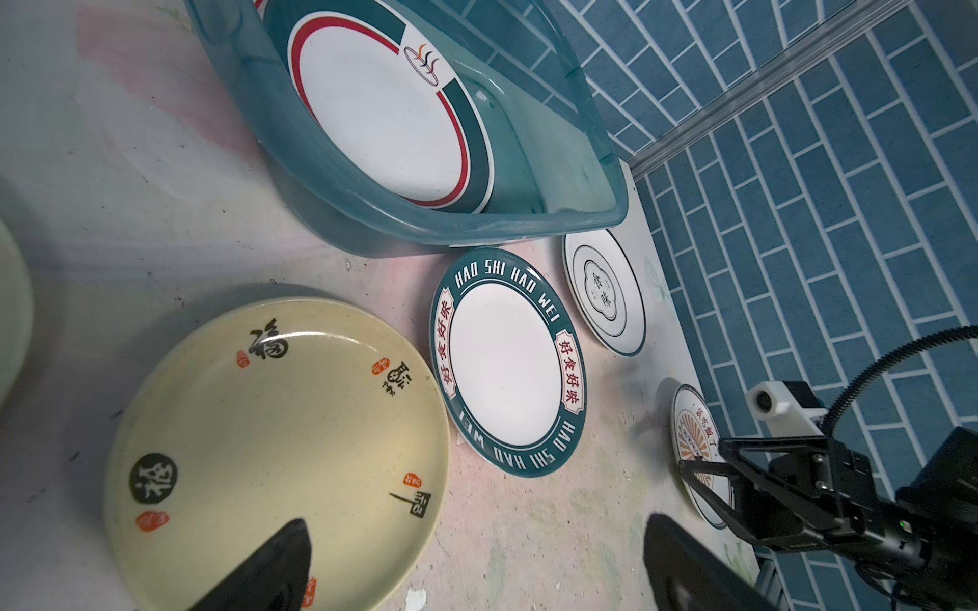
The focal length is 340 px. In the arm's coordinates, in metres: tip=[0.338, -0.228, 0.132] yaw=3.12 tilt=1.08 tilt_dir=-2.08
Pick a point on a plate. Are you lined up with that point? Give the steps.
Plate: pixel (287, 418)
Where the gripper would land if it went straight down: (326, 509)
Error right in the picture ≈ -0.027 m
Error up in the picture ≈ 0.039 m
Picture right, in the arm's axes = (cos(yaw), sin(yaw)) = (cos(3.12), sin(3.12)) = (-1.000, 0.022)
Picture up, in the arm's axes = (-sin(yaw), cos(yaw)) = (-0.022, -1.000)
Move = error right × picture right + error up × picture up = -0.027 × (-1.000, 0.022) + 0.039 × (-0.022, -1.000) = (0.026, -0.040) m
New position = tip + move = (0.338, -0.228) + (0.026, -0.040) = (0.364, -0.268) m
Length of the move = √(0.026² + (-0.040)²) = 0.048 m
Lined up (within 0.02 m)? 0.048 ≥ 0.02, so no
